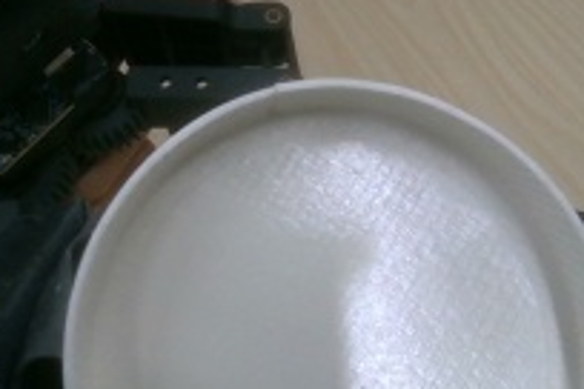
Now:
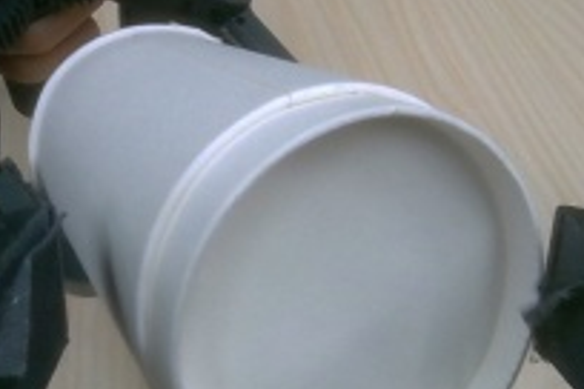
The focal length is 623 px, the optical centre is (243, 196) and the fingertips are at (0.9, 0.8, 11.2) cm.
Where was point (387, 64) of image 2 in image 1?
[461, 89]
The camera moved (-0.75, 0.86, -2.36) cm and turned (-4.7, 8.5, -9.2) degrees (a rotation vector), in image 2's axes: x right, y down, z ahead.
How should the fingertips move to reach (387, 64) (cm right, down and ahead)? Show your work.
Same point in image 1: (461, 89)
Lens distortion: small
With the camera's turn undone = (461, 89) rotated by (4.7, -8.5, 9.2) degrees = (382, 70)
Disparity in y = 70 - 64 = 6 px, too small to triangulate
Depth by eye ≈ 35.6 cm
Right of the camera = (x - centre x) · depth / focal length = (387 - 243) · 35.6 / 623 = 8.2 cm
Down from the camera = (y - centre y) · depth / focal length = (64 - 196) · 35.6 / 623 = -7.5 cm
From the fingertips = (right, down, depth) - fingertips = (8.2, -7.5, 35.6) - (0.9, 0.8, 11.2) = (7.3, -8.3, 24.4) cm
Between the fingers? no
